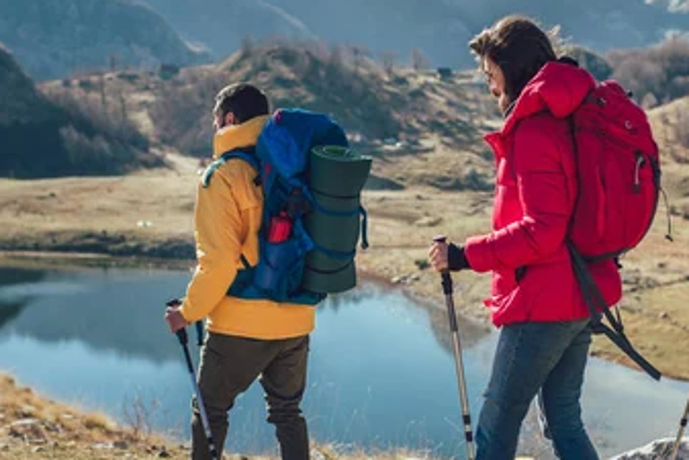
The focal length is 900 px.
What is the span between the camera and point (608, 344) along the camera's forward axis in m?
41.9

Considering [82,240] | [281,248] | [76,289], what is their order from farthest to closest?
[82,240] → [76,289] → [281,248]

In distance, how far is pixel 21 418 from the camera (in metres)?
14.7

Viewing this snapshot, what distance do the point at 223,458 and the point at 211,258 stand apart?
4.33m

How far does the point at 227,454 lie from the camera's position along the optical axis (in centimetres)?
1004

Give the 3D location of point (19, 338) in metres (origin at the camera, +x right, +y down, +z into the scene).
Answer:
(-15.99, 5.37, 45.05)

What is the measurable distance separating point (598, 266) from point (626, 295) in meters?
46.9

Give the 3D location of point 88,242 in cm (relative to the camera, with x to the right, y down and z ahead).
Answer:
(-2134, 108, 7668)

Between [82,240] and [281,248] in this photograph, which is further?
[82,240]

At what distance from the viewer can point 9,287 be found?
59641 mm

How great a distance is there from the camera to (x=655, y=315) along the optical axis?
145 feet

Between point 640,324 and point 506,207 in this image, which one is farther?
point 640,324

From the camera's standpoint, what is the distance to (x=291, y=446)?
6.40 meters

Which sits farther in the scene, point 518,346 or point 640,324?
point 640,324

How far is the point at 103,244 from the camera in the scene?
7610 cm

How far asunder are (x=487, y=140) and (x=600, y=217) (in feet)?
2.83

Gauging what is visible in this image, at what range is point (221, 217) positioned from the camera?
584 centimetres

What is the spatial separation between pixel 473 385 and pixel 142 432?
1960 cm

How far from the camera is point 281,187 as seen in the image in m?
5.91

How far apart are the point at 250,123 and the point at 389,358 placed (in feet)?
110

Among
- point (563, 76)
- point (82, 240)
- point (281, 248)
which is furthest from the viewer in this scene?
point (82, 240)

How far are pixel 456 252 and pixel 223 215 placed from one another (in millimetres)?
1609

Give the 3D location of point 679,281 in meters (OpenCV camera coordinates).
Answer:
(19.83, 3.01, 52.14)
